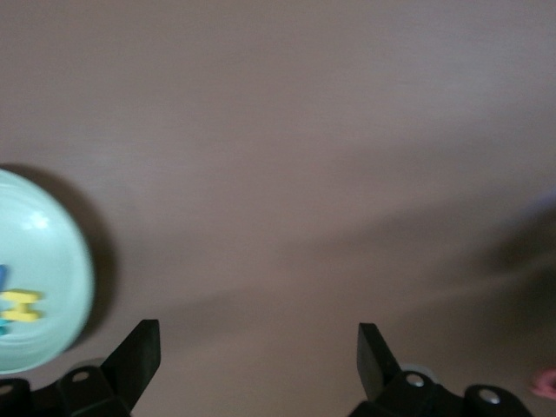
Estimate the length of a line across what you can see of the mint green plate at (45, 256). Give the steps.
Real size ≈ 16.0 cm
Edge pixels: (46, 193), (46, 361)
Size in pixels = 361 - 193 = 168 px
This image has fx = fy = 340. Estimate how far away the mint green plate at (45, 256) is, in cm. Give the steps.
Distance from the camera = focal length * real size / size in pixels = 340 * 16.0 / 168 = 32.4 cm
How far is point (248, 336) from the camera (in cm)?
34.0
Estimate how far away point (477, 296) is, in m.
0.33
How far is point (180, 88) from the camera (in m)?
0.30
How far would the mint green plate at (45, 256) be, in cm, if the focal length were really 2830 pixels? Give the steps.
Distance from the camera = focal length * real size / size in pixels = 2830 * 16.0 / 168 = 269.5 cm
